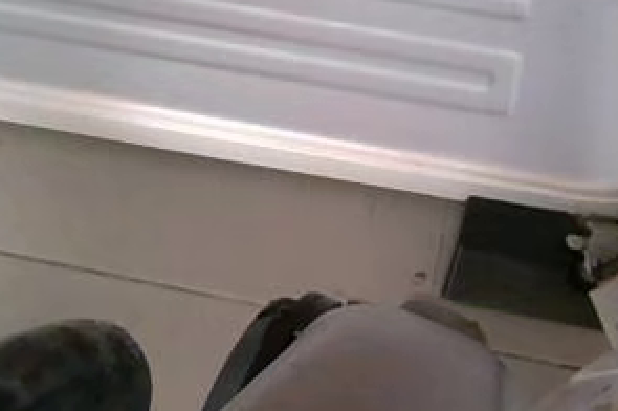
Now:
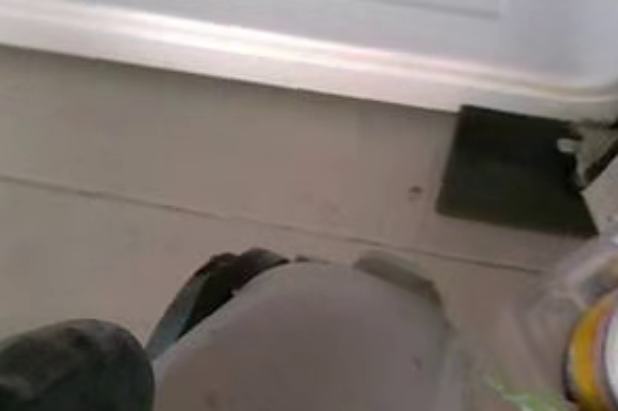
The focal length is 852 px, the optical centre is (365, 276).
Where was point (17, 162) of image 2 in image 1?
[21, 238]
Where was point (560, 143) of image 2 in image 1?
[568, 240]
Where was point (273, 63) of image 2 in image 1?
[278, 152]
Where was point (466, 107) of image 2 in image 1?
[472, 198]
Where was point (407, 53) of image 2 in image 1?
[414, 149]
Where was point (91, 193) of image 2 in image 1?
[94, 272]
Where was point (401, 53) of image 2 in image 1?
[407, 149]
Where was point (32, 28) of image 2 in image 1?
[37, 110]
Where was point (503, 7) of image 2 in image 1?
[512, 105]
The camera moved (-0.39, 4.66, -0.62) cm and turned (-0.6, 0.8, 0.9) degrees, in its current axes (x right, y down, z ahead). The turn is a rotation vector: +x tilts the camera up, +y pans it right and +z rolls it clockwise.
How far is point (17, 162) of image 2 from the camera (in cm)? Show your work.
Match in image 1: (21, 238)
Lens distortion: small
Corrected for the turn = (21, 238) rotated by (0.6, -0.8, -0.9) degrees = (6, 234)
Shift in y = 234 - 162 = 72 px
Pixels from centre = 234 - 276 = -42 px
Depth = (focal length * move down - pixels from centre * move ahead) / shift = (852 * 4.66 - (-42) * (-0.62)) / 72 = (3970.32 - 26.04) / 72 = 3944.28 / 72 = 54.8 cm
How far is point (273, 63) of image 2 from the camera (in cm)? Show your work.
Match in image 1: (278, 152)
Lens distortion: small
Corrected for the turn = (278, 152) rotated by (0.6, -0.8, -0.9) degrees = (264, 144)
Shift in y = 144 - 63 = 81 px
Pixels from centre = 144 - 276 = -132 px
Depth = (focal length * move down - pixels from centre * move ahead) / shift = (852 * 4.66 - (-132) * (-0.62)) / 81 = (3970.32 - 81.84) / 81 = 3888.48 / 81 = 48.0 cm
